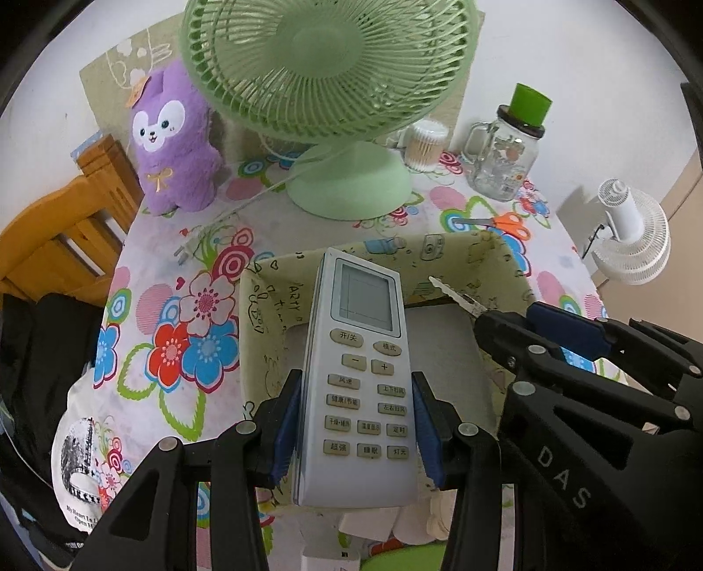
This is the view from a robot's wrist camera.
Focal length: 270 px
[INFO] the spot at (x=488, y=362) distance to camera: 22 centimeters.
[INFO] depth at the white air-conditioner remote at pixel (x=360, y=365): 10 centimeters.
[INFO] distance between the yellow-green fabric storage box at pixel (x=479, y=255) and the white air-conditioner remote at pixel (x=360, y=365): 15 centimeters.
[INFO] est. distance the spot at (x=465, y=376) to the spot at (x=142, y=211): 51 centimeters.
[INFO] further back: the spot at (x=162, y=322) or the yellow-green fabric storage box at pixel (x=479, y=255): The spot at (x=162, y=322).
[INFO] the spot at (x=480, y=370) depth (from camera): 23 centimeters.
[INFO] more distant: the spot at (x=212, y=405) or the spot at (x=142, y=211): The spot at (x=142, y=211).
